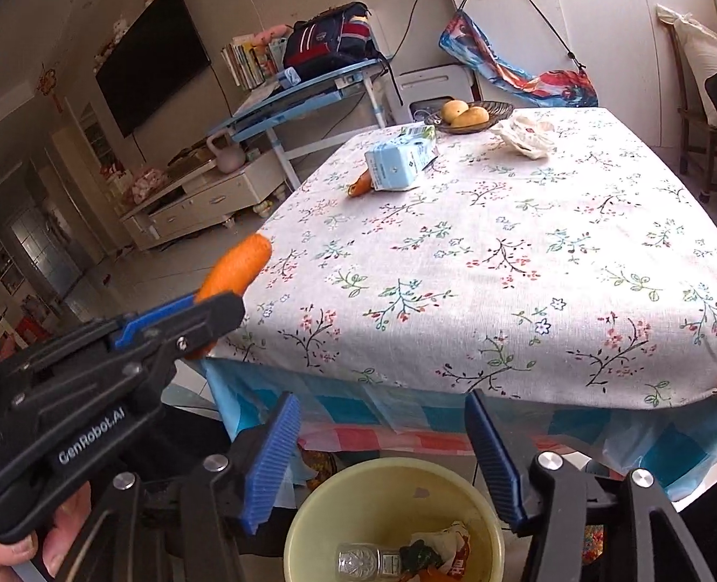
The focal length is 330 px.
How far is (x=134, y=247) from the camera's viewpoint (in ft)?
9.431

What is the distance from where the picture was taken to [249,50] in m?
1.276

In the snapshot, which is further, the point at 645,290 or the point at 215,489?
the point at 645,290

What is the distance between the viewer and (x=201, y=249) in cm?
185.0

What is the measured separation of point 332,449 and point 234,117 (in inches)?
52.36

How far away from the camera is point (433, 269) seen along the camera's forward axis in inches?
9.09

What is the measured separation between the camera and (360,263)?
0.270 metres

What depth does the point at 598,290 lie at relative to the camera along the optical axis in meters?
0.157

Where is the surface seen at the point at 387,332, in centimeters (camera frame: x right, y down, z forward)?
(1.8, 2.6, 20.4)

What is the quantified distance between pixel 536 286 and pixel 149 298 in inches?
80.19

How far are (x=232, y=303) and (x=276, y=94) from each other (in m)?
1.344

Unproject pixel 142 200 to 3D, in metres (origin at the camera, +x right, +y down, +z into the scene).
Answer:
(-1.596, -0.691, 1.998)

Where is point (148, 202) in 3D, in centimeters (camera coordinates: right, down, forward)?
(-150.1, -65.3, 196.4)

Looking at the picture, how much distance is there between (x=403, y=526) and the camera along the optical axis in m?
0.391

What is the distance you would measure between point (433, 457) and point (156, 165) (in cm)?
279.6

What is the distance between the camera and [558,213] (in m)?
0.228

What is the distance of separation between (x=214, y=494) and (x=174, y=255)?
2.360 m

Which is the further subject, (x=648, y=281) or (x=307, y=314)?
(x=307, y=314)

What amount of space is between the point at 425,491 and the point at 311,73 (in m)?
1.299

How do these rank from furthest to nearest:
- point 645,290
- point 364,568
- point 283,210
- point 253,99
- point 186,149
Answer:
point 186,149 → point 253,99 → point 283,210 → point 364,568 → point 645,290

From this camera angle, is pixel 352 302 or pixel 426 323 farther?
pixel 352 302

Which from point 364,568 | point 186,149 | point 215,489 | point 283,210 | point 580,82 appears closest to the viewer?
point 215,489

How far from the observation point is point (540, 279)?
7.23 inches
